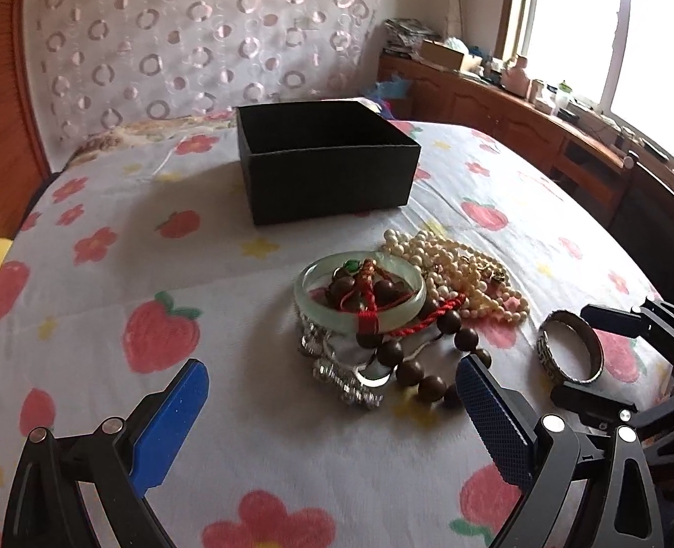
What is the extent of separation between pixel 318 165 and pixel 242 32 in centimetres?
196.5

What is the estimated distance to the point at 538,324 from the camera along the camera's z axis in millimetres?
176

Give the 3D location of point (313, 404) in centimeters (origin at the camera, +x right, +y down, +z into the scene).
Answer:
(-1.1, 6.0, 13.3)

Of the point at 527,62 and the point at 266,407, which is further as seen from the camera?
the point at 527,62

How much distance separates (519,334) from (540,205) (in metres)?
0.214

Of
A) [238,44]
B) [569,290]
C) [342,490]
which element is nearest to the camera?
[342,490]

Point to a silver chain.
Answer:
(338, 378)

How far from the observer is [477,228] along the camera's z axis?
0.244 m

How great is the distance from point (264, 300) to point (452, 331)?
10.6 cm

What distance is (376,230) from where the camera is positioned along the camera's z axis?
226 millimetres

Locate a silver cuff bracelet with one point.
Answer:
(571, 348)

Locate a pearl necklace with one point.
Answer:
(463, 268)

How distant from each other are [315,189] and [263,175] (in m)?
0.039

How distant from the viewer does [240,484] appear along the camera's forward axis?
0.102 metres

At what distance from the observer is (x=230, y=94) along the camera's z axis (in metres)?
1.692

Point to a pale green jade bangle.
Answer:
(358,301)

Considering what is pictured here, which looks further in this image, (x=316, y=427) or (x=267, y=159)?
(x=267, y=159)

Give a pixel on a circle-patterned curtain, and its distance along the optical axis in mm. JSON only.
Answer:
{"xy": [204, 33], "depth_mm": 1312}

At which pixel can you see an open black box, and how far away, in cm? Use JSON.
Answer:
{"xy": [329, 161], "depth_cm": 19.3}

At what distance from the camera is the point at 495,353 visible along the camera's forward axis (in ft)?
0.520

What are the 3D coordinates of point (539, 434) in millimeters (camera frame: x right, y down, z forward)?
(54, 43, 60)

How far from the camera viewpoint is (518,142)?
1.182 m

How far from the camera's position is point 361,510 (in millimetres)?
100
